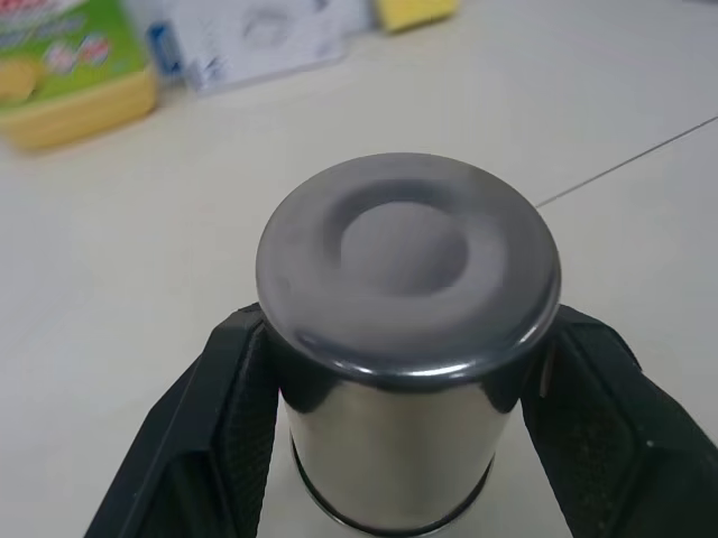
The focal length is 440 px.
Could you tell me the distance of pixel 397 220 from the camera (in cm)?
7.7

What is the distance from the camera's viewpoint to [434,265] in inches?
2.77

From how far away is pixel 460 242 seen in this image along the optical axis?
73 mm

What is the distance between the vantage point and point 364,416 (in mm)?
67

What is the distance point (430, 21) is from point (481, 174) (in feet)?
1.47

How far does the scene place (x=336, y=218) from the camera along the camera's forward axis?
7.8 cm

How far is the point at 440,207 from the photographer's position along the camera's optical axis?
78 mm

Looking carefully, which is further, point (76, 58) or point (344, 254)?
point (76, 58)

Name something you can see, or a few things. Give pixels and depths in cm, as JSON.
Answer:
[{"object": "cup", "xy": [406, 337], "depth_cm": 6.2}]

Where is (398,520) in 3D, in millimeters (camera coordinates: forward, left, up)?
(86, -8, -49)

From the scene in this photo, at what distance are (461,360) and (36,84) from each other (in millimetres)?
385

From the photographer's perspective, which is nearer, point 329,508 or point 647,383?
point 647,383

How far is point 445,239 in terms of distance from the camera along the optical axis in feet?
0.24

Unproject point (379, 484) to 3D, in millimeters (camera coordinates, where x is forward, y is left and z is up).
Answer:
(80, -4, -39)

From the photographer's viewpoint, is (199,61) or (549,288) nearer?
(549,288)

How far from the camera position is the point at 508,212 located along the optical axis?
0.251ft

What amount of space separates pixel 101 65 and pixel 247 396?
35.9cm
